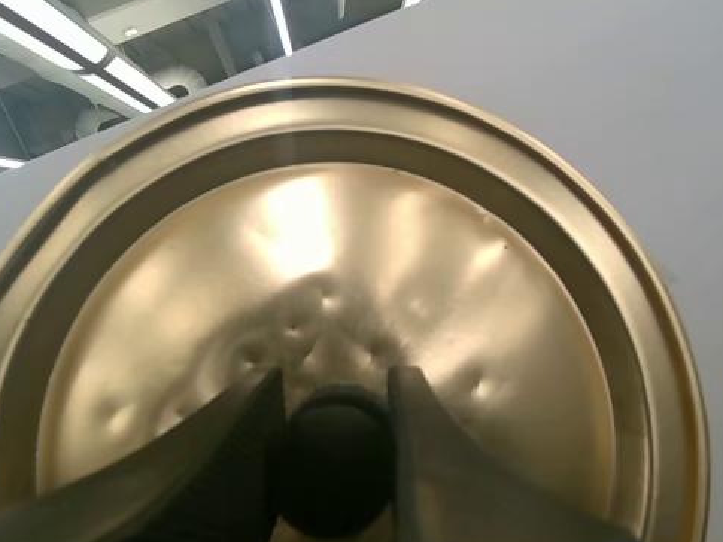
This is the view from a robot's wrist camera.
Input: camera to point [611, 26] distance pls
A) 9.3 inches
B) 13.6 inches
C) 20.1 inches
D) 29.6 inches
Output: B
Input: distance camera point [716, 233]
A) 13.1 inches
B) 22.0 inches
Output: A
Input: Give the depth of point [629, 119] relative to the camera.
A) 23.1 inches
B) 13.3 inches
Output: B
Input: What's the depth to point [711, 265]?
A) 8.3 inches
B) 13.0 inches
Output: B
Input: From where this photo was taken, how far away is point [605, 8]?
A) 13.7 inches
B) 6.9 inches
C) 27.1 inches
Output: A
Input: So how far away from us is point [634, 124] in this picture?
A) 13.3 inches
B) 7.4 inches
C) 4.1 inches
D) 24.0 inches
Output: A
